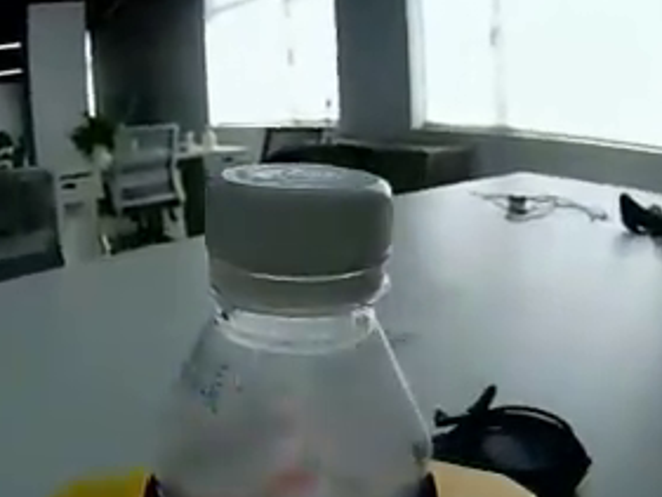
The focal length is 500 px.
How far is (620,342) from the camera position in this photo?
526 mm

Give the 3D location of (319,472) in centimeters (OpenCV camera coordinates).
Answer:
(-0.1, 3.8, 7.8)

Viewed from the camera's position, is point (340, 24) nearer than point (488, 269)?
No

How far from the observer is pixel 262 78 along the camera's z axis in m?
3.870

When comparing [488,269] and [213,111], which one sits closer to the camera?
[488,269]

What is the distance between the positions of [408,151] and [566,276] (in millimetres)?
1830

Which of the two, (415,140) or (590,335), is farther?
(415,140)

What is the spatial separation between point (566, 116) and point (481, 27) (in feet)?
2.273

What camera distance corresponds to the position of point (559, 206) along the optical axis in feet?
4.312

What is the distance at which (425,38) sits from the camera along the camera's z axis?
9.160ft

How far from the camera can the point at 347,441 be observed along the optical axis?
0.266 ft

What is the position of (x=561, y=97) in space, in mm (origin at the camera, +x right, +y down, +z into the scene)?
(1200, -766, 2290)

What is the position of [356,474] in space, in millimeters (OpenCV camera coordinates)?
(5, 40, 81)

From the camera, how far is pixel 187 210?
3377 mm

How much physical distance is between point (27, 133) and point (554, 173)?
5044 mm

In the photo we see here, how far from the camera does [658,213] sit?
1038 millimetres

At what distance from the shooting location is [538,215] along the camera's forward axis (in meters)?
1.204

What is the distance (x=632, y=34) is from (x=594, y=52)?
0.234 m

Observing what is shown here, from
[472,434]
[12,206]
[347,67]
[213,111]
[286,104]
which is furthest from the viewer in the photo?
[213,111]

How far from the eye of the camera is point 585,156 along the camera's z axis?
2.212 meters

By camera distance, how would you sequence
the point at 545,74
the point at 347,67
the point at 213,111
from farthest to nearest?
the point at 213,111 → the point at 347,67 → the point at 545,74

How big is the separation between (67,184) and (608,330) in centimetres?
270.8
